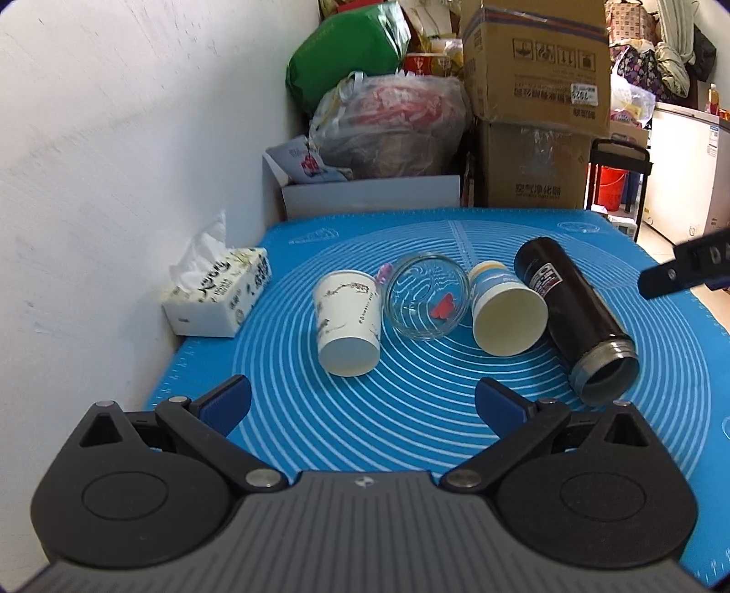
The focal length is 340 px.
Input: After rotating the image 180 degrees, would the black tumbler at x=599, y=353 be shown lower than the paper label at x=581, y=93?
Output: no
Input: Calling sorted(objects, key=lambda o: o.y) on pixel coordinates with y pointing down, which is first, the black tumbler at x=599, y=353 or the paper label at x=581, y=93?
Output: the paper label
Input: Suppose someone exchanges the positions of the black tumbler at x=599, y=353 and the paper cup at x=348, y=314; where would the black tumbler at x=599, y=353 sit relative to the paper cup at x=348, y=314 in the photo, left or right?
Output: left
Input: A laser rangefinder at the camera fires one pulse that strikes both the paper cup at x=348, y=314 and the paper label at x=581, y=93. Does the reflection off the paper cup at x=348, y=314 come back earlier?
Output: yes
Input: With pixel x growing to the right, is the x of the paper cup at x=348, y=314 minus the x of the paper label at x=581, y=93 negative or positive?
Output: negative
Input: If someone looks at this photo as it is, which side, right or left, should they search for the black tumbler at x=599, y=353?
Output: right
